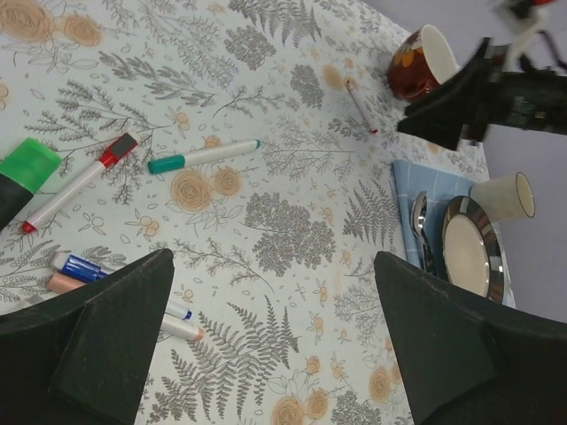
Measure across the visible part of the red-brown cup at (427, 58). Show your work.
True span ≈ 11.7 cm
Endpoints: (390, 84), (448, 44)
Apparent span = √((448 − 390)² + (84 − 44)²) = 70 px
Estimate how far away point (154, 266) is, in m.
0.127
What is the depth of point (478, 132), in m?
0.384
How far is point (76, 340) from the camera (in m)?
0.078
